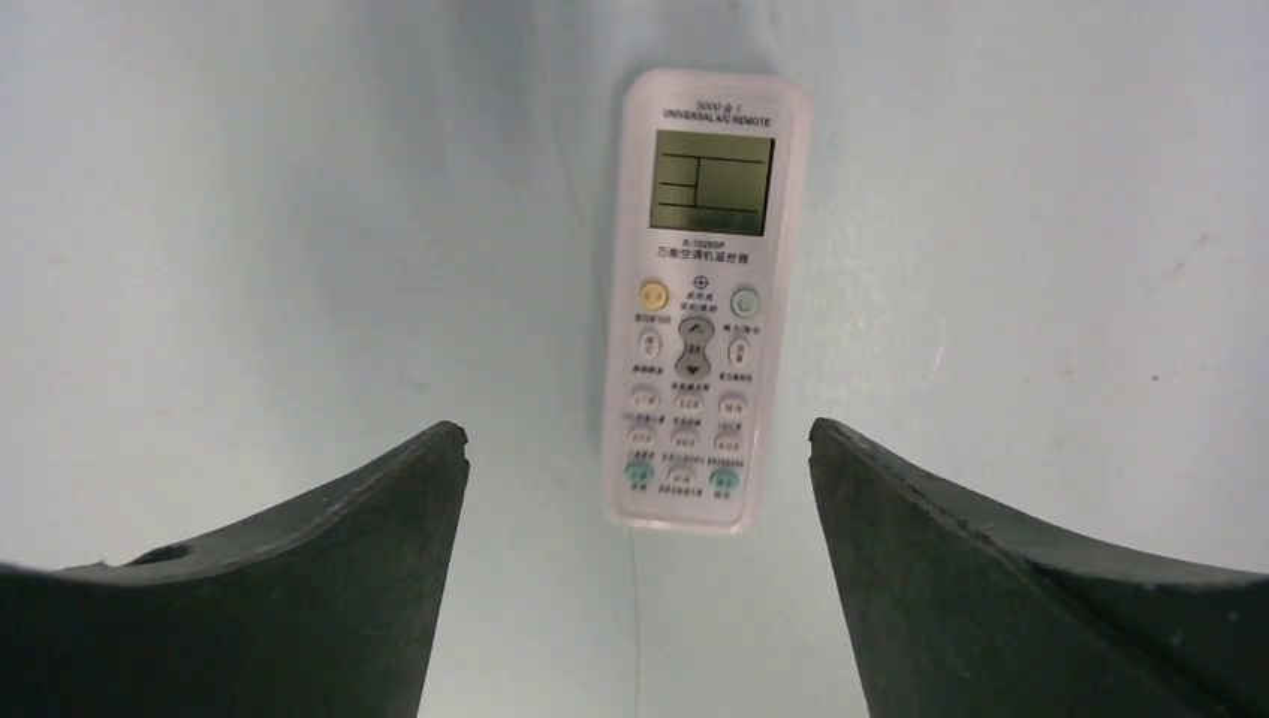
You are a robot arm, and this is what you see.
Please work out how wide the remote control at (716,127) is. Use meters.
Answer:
The remote control at (716,127): about 0.048 m.
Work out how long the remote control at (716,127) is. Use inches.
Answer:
Best guess, 5.2 in.
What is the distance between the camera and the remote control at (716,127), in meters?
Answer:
The remote control at (716,127) sits about 0.170 m away.
